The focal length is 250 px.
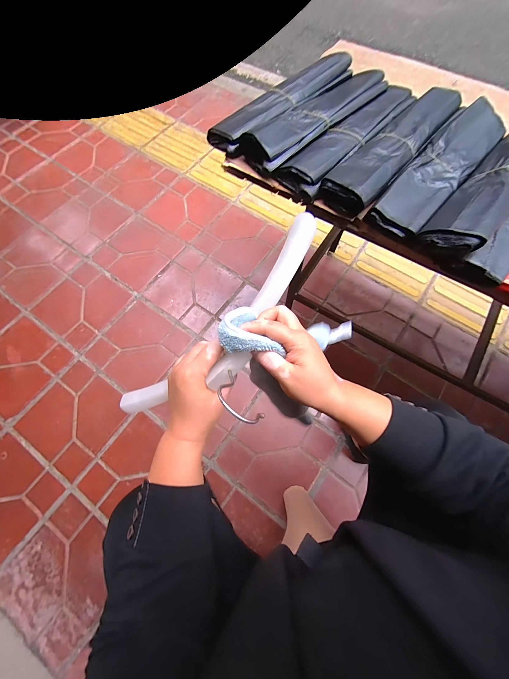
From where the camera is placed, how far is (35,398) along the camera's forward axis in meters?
0.85

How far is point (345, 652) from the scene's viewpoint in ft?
0.53

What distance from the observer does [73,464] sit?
2.544ft

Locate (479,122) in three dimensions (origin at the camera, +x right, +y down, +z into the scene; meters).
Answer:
(0.402, -0.386, 0.469)

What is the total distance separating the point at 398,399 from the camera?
32.3 centimetres

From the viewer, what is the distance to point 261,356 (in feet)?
0.94

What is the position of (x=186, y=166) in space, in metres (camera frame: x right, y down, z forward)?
(-0.346, -0.864, 1.305)

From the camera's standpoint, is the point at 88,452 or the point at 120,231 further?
the point at 120,231

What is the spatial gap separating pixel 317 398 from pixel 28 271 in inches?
53.85

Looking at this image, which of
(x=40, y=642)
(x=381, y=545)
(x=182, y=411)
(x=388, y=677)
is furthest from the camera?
(x=40, y=642)

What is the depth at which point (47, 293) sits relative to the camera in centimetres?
103.3

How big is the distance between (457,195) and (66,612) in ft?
4.21

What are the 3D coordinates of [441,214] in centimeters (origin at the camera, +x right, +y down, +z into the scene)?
(28.2, -18.7, 38.9)

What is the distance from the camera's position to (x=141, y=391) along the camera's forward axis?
0.40m

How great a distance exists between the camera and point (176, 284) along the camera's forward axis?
1.03 meters

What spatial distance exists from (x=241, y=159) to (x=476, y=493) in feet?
2.03

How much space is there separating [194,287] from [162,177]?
67.3 centimetres

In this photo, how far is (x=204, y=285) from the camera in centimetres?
103.1

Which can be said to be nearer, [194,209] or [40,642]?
[40,642]

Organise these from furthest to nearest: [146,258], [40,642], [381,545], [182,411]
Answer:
[146,258], [40,642], [182,411], [381,545]

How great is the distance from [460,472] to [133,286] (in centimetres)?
111.2

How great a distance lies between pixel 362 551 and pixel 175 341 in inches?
32.83

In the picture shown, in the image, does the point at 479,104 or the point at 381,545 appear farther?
the point at 479,104
